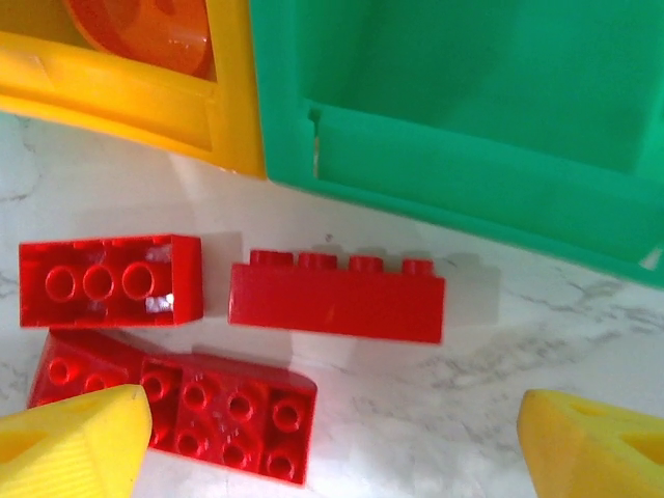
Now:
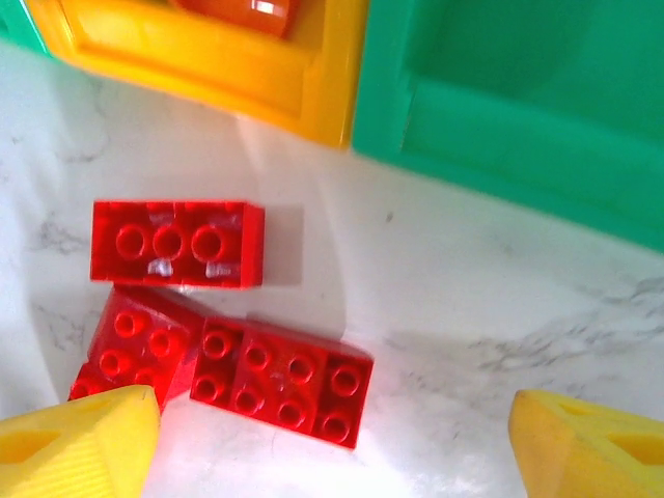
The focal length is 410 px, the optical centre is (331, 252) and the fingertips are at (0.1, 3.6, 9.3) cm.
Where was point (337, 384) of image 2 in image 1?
[280, 419]
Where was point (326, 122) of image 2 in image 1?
[238, 153]
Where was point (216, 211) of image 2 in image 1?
[146, 245]
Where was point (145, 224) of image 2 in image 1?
[74, 264]
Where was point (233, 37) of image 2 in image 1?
[135, 73]
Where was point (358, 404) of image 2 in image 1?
[304, 438]
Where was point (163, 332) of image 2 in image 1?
[98, 377]
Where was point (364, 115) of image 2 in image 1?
[272, 145]
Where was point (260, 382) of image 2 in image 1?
[203, 421]
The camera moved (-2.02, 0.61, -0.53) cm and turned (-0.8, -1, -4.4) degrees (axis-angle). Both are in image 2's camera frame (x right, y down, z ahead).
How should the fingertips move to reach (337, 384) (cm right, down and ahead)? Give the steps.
In image 1: (280, 419)
Lens distortion: small
Without the rotation = (280, 419) rotated by (0.8, 1, 4.4) degrees = (275, 408)
Disparity in x = 275 - 337 = -62 px
Pixels from centre = 275 - 331 = -56 px
Depth = (focal length * move right - pixels from centre * move ahead) / disparity = (410 * (-2.02) - (-56) * (-0.53)) / (-62) = (-828.2 - 29.68) / (-62) = -857.88 / (-62) = 13.8 cm
Right of the camera = (x - centre x) * depth / focal length = (337 - 331) * 13.8 / 410 = 0.2 cm
Down from the camera = (y - centre y) * depth / focal length = (384 - 252) * 13.8 / 410 = 4.4 cm
From the fingertips = (right, down, depth) - fingertips = (0.2, 4.4, 13.8) - (0.1, 3.6, 9.3) = (0.1, 0.8, 4.5) cm
Is that point where the fingertips would close? no
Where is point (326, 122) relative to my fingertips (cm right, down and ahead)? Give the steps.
In image 1: (238, 153)
Lens distortion: small
Without the rotation = (238, 153) rotated by (0.8, 1, 4.4) degrees = (253, 141)
Disparity in x = 253 - 326 = -73 px
Pixels from centre = 253 - 331 = -78 px
Depth = (focal length * move right - pixels from centre * move ahead) / disparity = (410 * (-2.02) - (-78) * (-0.53)) / (-73) = (-828.2 - 41.34) / (-73) = -869.54 / (-73) = 11.9 cm
Right of the camera = (x - centre x) * depth / focal length = (326 - 331) * 11.9 / 410 = -0.1 cm
Down from the camera = (y - centre y) * depth / focal length = (122 - 252) * 11.9 / 410 = -3.8 cm
From the fingertips = (right, down, depth) - fingertips = (-0.1, -3.8, 11.9) - (0.1, 3.6, 9.3) = (-0.2, -7.4, 2.6) cm
Is that point where the fingertips would close? no
